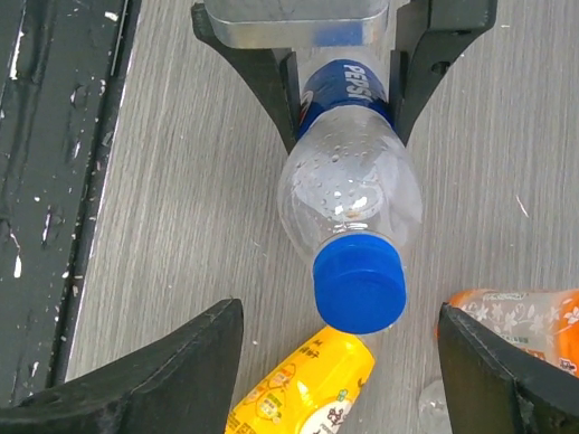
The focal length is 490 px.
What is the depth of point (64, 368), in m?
0.33
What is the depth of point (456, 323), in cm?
12.3
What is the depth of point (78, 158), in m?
0.34
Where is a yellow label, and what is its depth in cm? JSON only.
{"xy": [286, 418], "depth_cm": 32.9}
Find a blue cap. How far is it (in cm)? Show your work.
Pixel: (359, 271)
Edges: (354, 234), (365, 334)
Size in the image = √((365 - 354)² + (334 - 234)²) = 101 px
Physical size ≈ 3.3 cm
Depth = focal length · physical size / size in the image = 490 · 3.3 / 101 = 16.0 cm
